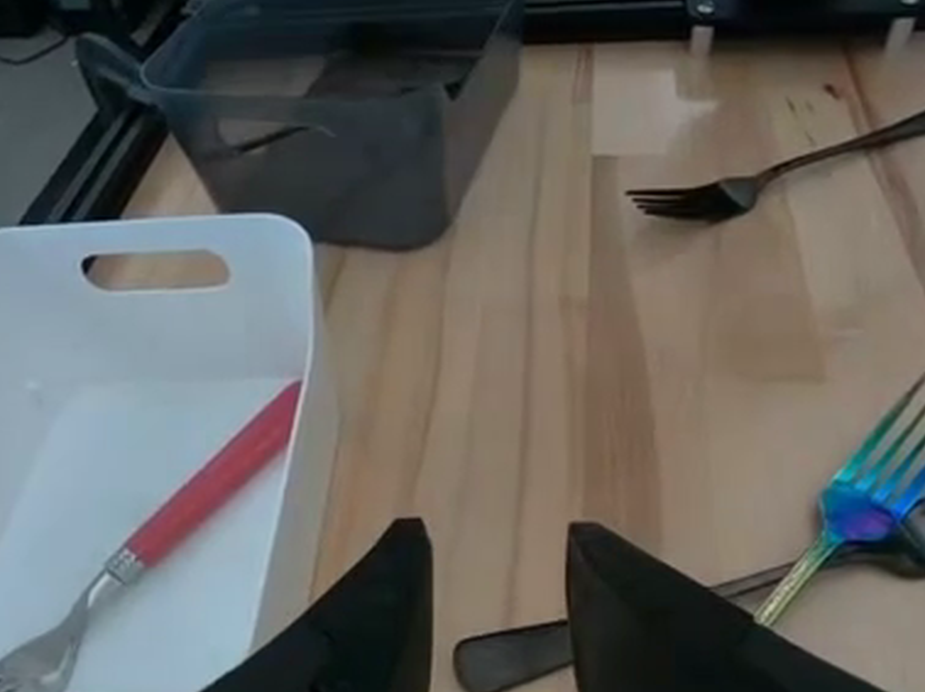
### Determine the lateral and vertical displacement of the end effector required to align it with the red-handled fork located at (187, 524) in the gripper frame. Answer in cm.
left: 10.3 centimetres, then down: 7.3 centimetres

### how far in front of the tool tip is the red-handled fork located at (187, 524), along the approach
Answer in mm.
~158 millimetres

